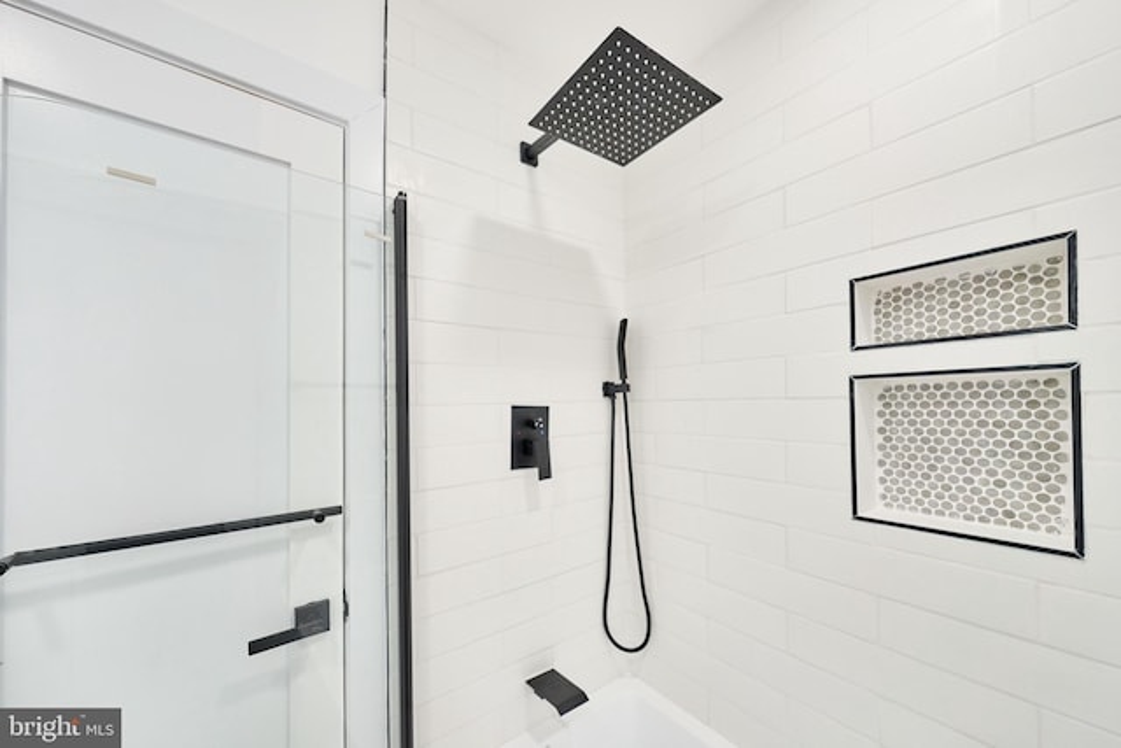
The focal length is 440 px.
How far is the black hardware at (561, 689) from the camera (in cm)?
139.8
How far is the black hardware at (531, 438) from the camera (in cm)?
143.2
